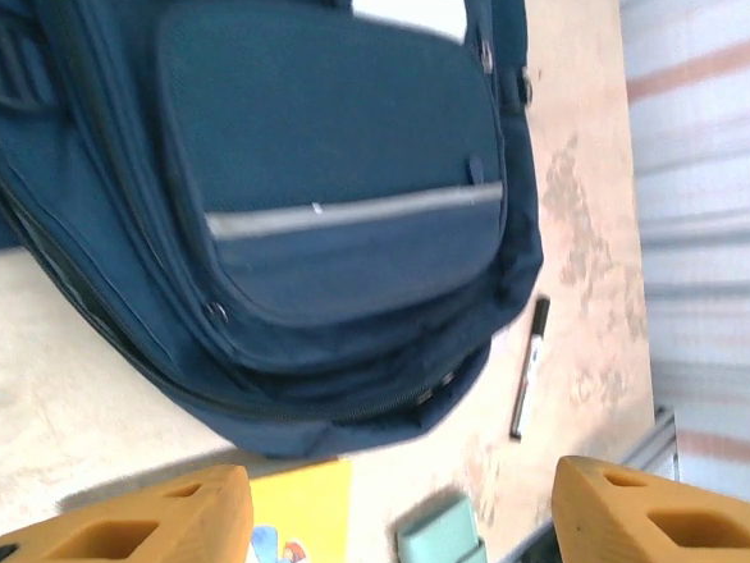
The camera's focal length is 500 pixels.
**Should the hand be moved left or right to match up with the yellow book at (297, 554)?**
left

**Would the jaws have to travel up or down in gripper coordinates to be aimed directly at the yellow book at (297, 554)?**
down

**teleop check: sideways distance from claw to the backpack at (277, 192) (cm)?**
5.7 to the left

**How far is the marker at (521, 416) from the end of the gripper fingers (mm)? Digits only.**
399

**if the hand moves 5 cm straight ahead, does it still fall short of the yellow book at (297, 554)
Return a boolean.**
true

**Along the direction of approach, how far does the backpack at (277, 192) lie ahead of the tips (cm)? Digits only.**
15.7

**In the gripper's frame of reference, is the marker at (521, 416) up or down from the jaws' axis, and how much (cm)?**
23.0 down

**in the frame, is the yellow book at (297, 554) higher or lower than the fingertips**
lower

